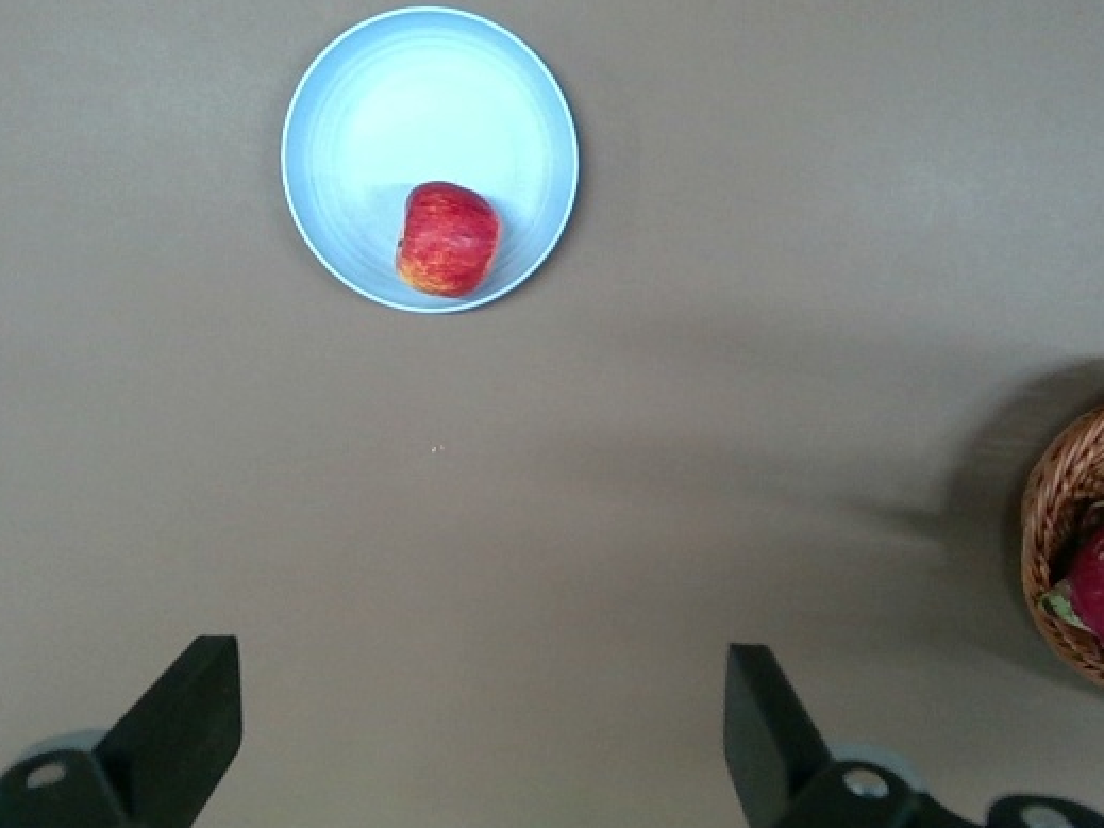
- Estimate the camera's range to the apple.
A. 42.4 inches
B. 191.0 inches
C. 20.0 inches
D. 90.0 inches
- C.
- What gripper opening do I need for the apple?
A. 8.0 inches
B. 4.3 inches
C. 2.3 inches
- C.
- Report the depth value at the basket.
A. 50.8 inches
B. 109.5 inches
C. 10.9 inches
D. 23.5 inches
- D.
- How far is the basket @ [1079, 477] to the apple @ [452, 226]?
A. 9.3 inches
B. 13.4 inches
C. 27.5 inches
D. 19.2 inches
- D.
